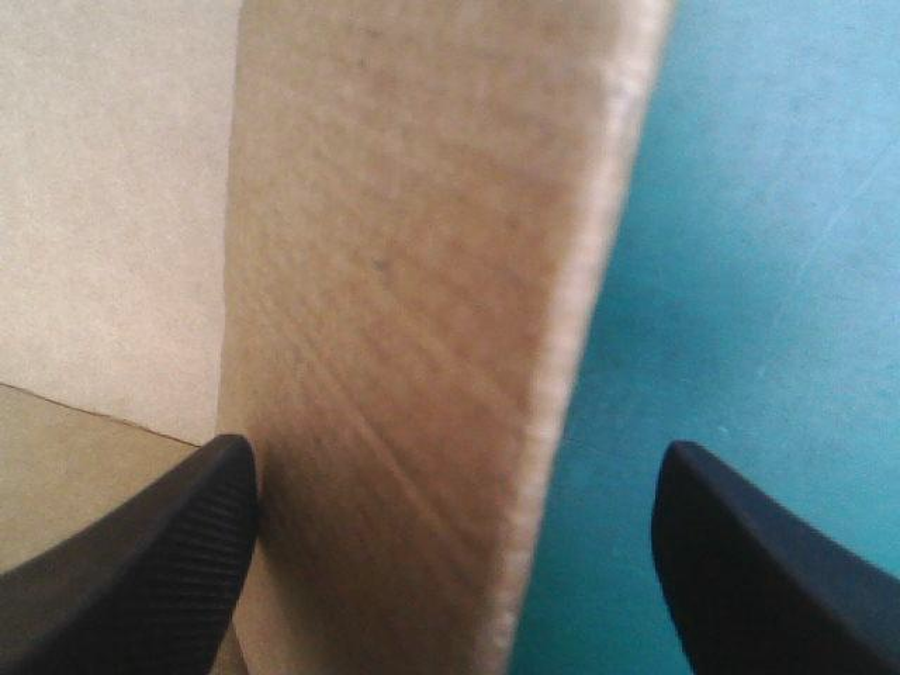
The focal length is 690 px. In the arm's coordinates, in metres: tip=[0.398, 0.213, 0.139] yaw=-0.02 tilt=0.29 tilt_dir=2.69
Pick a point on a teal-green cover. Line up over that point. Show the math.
Teal-green cover: pixel (760, 211)
Spot straight below the gripper: (456, 487)
Error right in the image ≈ 0.052 m
Error up in the image ≈ 0.046 m
Image right, in the arm's axes = (cos(yaw), sin(yaw)) = (cos(-0.02), sin(-0.02)) = (1.000, -0.020)
Image up, in the arm's axes = (-sin(yaw), cos(yaw)) = (0.020, 1.000)
Move = error right × image right + error up × image up = 0.052 × (1.000, -0.020) + 0.046 × (0.020, 1.000) = (0.053, 0.045) m
Goal = tip + move = (0.398, 0.213) + (0.053, 0.045) = (0.451, 0.258) m
Length of the move = √(0.053² + 0.045²) = 0.070 m
Lined up already (within 0.02 m)? 0.070 ≥ 0.02, so no
